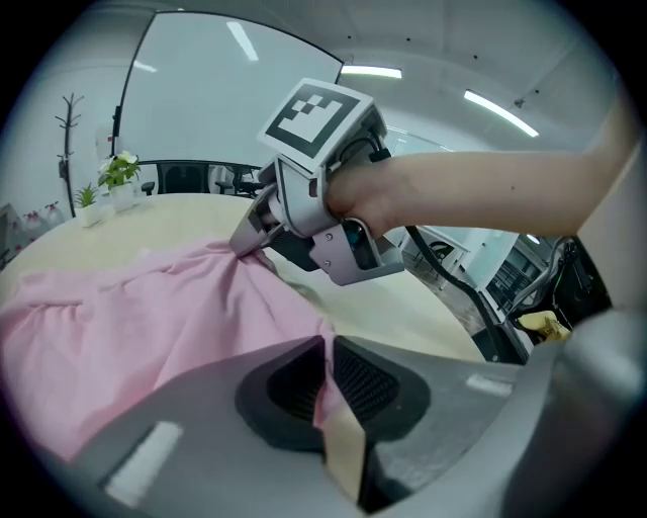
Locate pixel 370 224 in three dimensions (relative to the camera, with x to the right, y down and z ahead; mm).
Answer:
(37, -31, 120)

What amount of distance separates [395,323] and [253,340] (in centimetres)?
17.6

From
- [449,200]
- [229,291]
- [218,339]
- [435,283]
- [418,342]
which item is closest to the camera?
[449,200]

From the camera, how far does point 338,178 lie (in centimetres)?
10.8

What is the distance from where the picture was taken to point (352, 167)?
10.9cm

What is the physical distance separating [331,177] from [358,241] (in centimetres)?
5.6

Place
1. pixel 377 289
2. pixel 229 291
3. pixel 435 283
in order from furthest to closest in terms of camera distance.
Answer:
pixel 435 283 > pixel 377 289 > pixel 229 291

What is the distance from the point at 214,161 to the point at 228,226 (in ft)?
2.38

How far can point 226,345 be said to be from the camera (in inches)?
4.43

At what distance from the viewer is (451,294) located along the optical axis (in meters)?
2.10

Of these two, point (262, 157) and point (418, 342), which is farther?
point (262, 157)

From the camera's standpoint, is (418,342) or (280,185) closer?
(280,185)

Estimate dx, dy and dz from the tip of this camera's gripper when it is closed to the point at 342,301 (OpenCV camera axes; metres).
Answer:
(0.014, 0.000, 0.088)

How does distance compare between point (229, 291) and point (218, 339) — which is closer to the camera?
point (218, 339)

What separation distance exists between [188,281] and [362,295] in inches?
8.85

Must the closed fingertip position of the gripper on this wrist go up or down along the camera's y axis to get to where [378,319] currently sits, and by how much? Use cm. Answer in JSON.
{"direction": "down", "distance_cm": 2.2}

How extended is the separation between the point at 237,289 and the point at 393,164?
179 millimetres

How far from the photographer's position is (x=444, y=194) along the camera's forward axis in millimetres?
87

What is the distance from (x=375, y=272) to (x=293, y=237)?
83mm

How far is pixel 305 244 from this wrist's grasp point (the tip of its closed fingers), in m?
0.09

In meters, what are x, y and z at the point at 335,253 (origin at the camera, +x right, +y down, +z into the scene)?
(0.008, -0.007, 0.123)

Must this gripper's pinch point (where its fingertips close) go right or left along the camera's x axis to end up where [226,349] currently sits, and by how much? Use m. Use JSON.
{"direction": "left", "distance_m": 0.096}

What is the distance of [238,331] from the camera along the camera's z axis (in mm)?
122

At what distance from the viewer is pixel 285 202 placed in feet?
0.33

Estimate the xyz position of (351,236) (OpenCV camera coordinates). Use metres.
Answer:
(0.021, -0.021, 0.122)

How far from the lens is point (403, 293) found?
258 millimetres

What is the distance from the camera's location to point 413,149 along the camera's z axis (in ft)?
7.92
